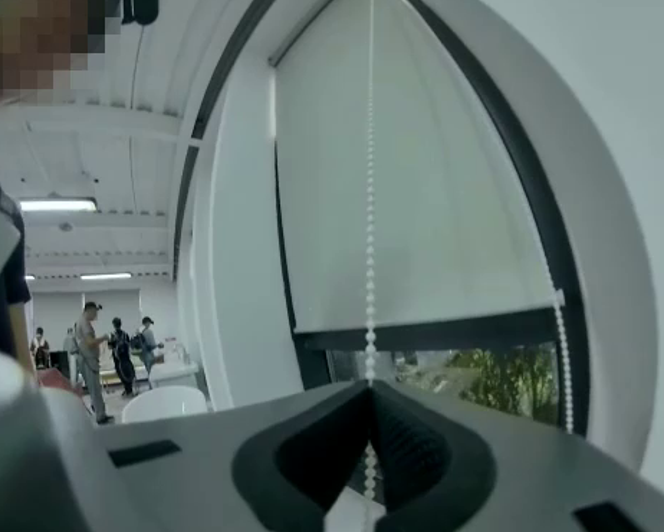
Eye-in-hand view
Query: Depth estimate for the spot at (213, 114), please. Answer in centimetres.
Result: Roughly 140.2 cm
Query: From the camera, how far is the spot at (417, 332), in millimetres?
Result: Roughly 421 mm
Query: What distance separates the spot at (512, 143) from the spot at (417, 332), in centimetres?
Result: Roughly 39.8 cm
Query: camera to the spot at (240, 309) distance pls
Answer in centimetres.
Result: Roughly 68.9 cm
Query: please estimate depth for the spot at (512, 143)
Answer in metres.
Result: Roughly 0.237 m
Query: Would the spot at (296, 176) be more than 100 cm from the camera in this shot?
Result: Nope
